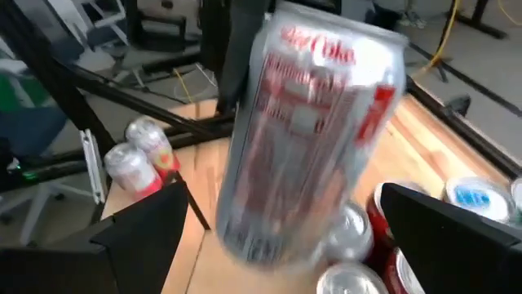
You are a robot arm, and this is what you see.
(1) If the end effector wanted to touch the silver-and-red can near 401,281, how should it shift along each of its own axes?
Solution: right: 9.4 cm, down: 11.4 cm, forward: 5.9 cm
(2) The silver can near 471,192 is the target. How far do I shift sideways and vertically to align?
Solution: right: 17.4 cm, down: 6.5 cm
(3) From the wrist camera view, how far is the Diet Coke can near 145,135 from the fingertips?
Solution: 44.0 cm
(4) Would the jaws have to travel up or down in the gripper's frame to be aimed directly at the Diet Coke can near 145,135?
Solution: down
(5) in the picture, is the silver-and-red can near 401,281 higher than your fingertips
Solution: no
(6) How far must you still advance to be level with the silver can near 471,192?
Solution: 11.2 cm
